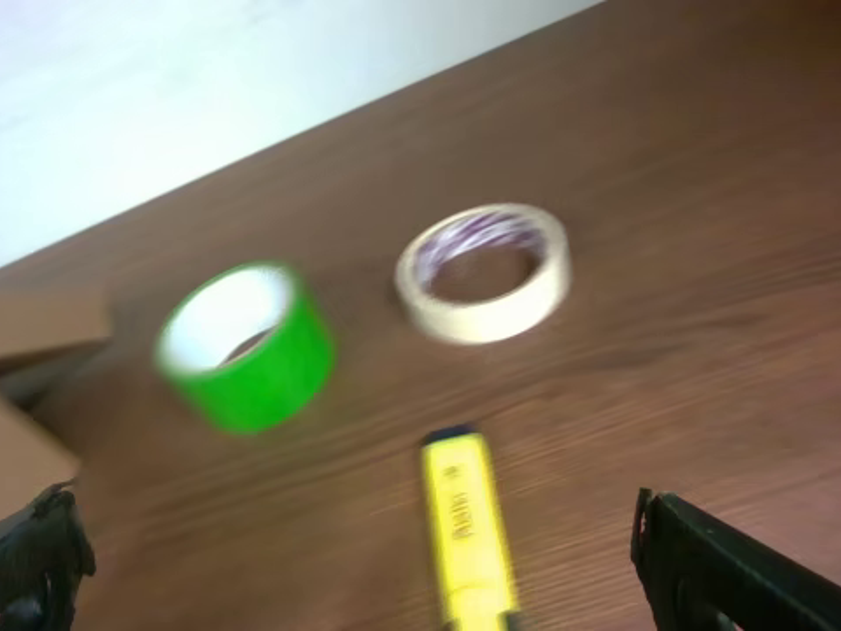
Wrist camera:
Does a band rising from the image's bottom edge touch the cream-coloured paper tape roll at (500, 225) before it touches the green-rimmed tape roll at (251, 388)? No.
From the camera's view, to sweep the cream-coloured paper tape roll at (500, 225) away from the gripper, do you sweep to the left? No.
If you counted objects on each side of the photo's vertical midline, which side's count, left or right, would include the green-rimmed tape roll at (251, 388)? Left.
In Hebrew reading order, which of the green-rimmed tape roll at (251, 388) or the cream-coloured paper tape roll at (500, 225) would be read first? The cream-coloured paper tape roll.
